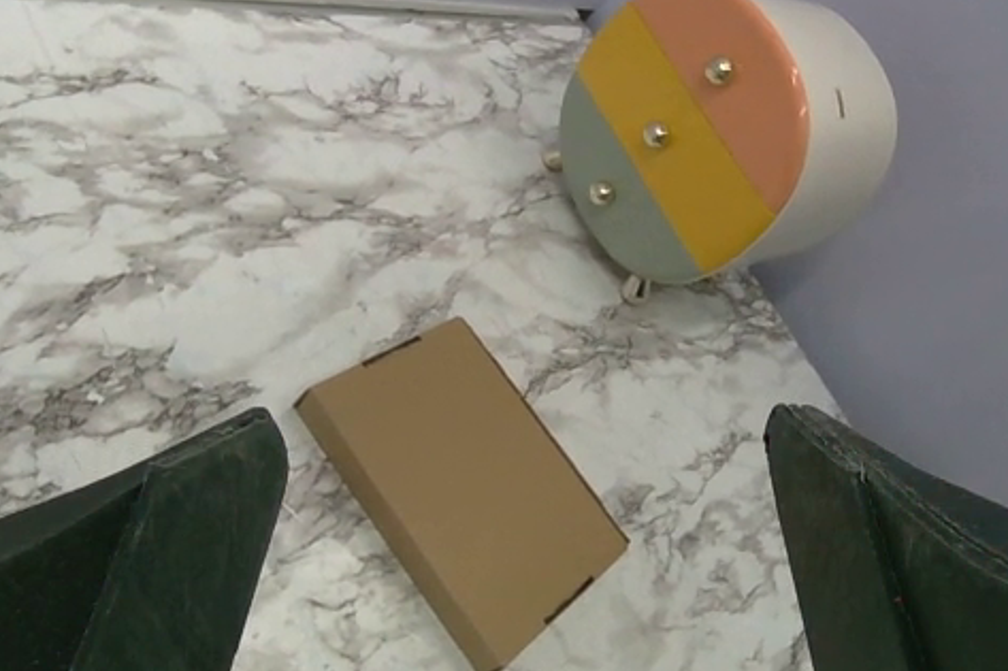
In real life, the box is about 19.7 cm long.
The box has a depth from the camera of 52.5 cm.
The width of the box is 13.2 cm.
